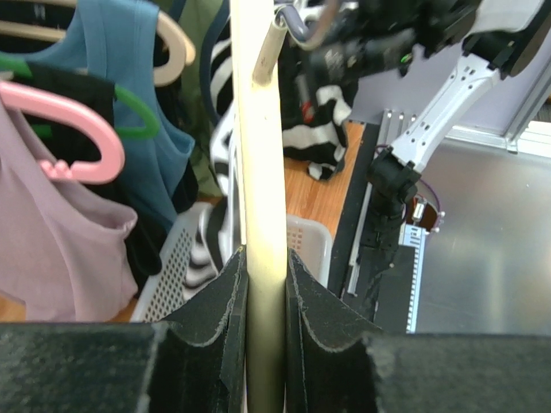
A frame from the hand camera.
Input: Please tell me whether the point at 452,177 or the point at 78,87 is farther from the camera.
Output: point at 452,177
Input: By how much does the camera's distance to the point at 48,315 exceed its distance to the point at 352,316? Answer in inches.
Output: 19.4
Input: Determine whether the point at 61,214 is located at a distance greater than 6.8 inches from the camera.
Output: Yep
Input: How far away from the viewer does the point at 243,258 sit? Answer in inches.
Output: 4.8
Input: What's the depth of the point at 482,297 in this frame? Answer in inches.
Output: 25.6
